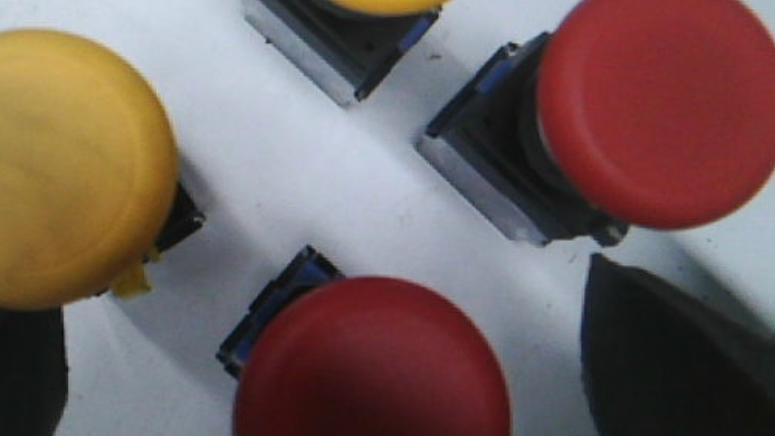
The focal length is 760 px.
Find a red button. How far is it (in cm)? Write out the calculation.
Pixel: (374, 408)
Edge pixels: (234, 415), (509, 415)
Size in the image = 509 - 234 = 275 px
Real size ≈ 3.8 cm
Distance = focal length · real size / size in the image = 760 · 3.8 / 275 = 10.5 cm
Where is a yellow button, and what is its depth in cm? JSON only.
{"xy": [30, 163], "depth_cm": 10.1}
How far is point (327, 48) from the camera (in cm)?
15.2
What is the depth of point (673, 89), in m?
0.112
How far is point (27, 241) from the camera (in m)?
0.100
